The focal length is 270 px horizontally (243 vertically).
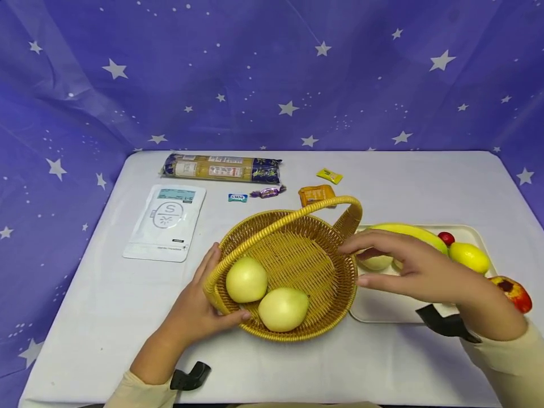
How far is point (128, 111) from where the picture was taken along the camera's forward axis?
0.602m

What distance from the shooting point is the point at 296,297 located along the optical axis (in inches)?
17.35

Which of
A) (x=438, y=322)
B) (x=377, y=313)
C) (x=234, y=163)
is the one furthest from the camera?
(x=234, y=163)

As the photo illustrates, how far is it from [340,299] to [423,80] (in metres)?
0.527

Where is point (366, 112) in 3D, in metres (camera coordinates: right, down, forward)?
(0.224, -0.240, 0.624)

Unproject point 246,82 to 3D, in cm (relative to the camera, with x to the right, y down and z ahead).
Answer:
(-5.2, -28.2, 55.5)

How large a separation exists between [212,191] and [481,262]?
1.896 ft

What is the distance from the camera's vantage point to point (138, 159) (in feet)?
2.357

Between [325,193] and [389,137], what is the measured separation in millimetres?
248

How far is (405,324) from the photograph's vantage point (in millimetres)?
476

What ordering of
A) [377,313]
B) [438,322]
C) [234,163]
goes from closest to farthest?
[438,322] < [377,313] < [234,163]

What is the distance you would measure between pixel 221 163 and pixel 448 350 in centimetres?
62.1

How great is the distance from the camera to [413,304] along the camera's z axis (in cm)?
50.1

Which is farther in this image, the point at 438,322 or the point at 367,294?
the point at 367,294

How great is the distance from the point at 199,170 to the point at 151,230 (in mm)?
194

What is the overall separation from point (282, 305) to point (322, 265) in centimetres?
13.9

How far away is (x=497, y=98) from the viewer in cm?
58.1

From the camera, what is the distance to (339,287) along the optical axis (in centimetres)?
51.3

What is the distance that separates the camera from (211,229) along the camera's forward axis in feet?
1.930

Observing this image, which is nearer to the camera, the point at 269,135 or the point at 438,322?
the point at 438,322

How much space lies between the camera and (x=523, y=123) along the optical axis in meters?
0.622

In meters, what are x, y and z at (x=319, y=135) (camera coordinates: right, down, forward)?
(0.123, -0.197, 0.687)
